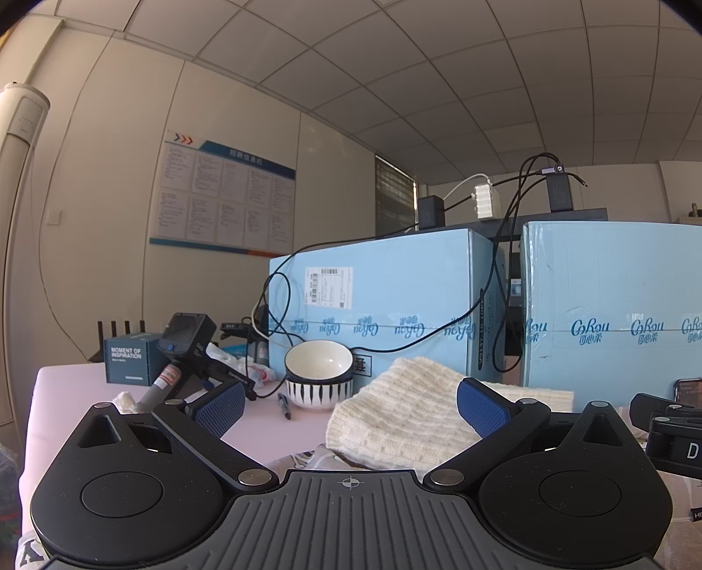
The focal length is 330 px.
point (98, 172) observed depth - 4 ft
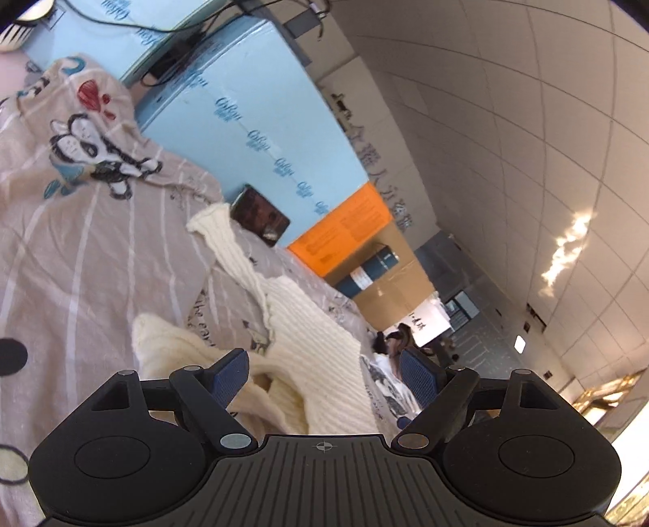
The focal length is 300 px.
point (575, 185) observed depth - 6 ft
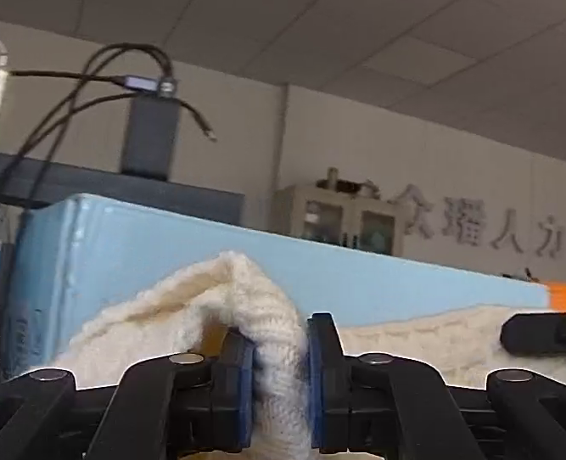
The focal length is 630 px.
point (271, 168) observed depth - 14 ft
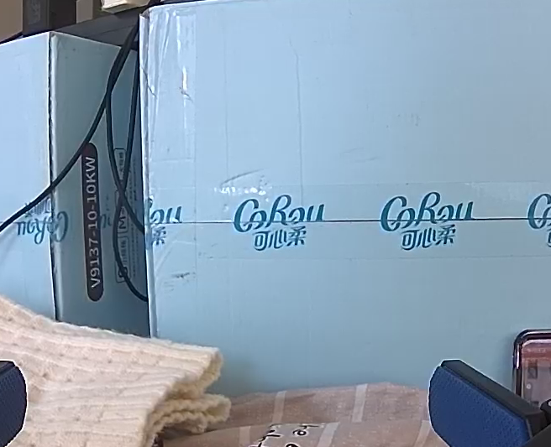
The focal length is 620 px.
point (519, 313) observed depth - 1 ft
